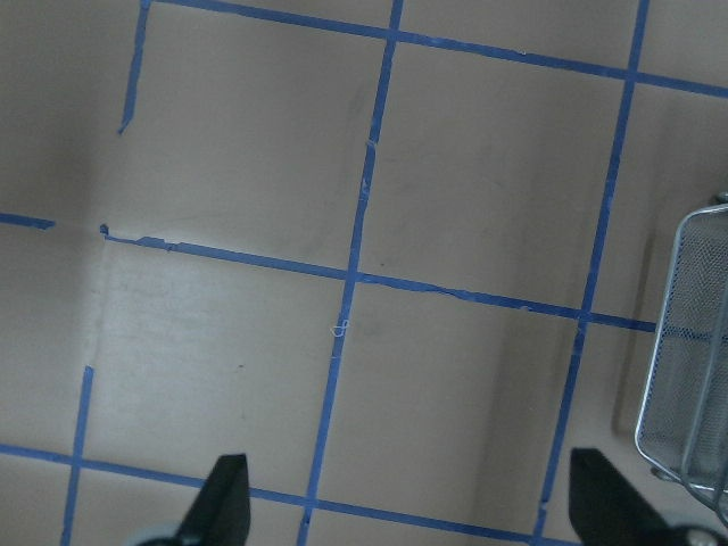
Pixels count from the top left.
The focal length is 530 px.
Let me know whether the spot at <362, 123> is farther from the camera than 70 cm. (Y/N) N
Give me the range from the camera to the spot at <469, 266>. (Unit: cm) It's 53.0 cm away.
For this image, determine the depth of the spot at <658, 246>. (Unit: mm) Approximately 526 mm.
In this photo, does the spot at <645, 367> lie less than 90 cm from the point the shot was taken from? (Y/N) Y
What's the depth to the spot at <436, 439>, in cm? 54.1 cm.
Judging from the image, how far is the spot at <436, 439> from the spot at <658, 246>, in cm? Straight line: 29.5 cm.
